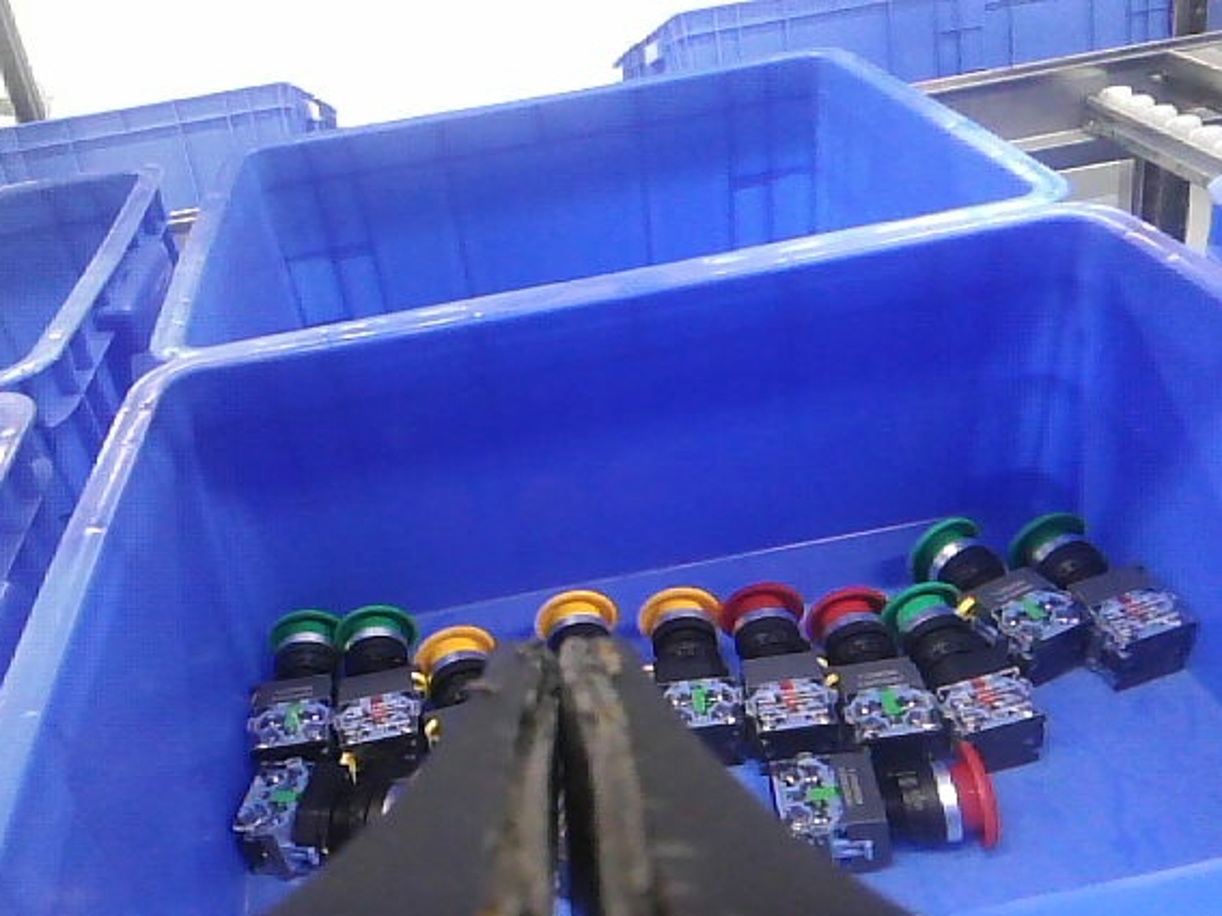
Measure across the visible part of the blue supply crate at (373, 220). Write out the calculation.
Actual span ≈ 43.5 cm
Edges: (185, 255), (969, 122)
Span in the image = √((969 − 185)² + (255 − 122)²) = 795 px
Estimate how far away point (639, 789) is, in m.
0.088
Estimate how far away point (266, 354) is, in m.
0.450
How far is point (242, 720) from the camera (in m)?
0.450
